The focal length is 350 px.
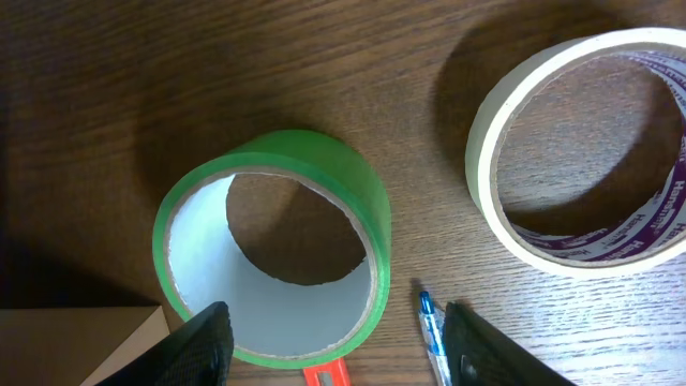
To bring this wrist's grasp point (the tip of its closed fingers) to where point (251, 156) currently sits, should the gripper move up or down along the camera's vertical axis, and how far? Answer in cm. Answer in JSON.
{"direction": "up", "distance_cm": 4.6}

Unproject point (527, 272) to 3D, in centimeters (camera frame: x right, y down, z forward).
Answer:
(9.1, 3.9, 16.7)

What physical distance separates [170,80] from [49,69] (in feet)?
0.206

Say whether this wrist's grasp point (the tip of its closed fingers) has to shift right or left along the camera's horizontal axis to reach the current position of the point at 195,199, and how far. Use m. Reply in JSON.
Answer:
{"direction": "left", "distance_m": 0.054}

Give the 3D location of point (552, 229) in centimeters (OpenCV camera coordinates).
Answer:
(9.6, 1.7, 15.6)

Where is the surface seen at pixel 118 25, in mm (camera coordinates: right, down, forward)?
(-99, -75, 155)

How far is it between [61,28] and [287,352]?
177mm

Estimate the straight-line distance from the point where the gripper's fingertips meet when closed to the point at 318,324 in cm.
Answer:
5.9

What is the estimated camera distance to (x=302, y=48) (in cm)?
14.7

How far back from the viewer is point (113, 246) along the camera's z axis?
0.194 m

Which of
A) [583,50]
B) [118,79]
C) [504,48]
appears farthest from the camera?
[118,79]

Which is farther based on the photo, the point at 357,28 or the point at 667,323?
the point at 667,323

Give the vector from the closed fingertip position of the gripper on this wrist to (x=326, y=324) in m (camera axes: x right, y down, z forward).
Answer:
(-0.006, 0.021, 0.052)

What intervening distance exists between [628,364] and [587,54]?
160mm

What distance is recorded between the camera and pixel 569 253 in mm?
142

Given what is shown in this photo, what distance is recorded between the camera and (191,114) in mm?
163

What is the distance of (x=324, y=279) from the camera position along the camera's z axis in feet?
0.595

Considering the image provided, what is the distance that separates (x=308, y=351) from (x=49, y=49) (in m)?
0.182

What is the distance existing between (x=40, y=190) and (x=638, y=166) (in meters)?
0.293

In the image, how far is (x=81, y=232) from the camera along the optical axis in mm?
195

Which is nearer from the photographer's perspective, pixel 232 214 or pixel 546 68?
pixel 546 68

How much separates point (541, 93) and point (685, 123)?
0.056 meters

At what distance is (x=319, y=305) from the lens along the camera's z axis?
0.542 feet

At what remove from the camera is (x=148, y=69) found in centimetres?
15.9

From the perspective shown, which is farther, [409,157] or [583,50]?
[409,157]

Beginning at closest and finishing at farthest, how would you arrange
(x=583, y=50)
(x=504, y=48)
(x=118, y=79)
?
1. (x=583, y=50)
2. (x=504, y=48)
3. (x=118, y=79)

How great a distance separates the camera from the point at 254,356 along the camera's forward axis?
0.459 ft
